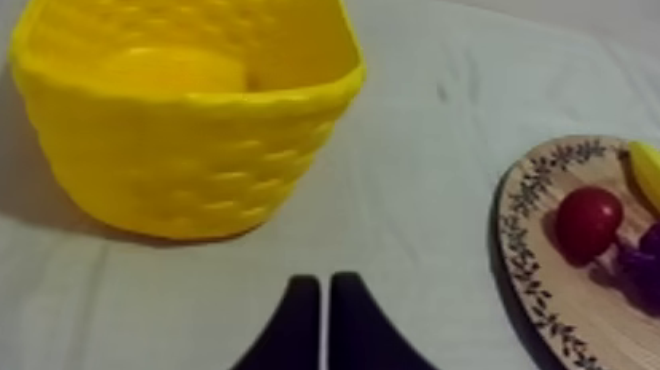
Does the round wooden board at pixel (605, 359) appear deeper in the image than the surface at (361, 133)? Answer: No
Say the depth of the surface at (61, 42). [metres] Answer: 0.379 m
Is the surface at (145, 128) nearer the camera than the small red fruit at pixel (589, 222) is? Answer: Yes
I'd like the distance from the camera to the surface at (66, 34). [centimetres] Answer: 38.9 cm
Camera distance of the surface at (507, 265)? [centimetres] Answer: 38.8 cm
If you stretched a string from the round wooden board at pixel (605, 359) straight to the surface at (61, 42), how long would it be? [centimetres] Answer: 40.9 cm
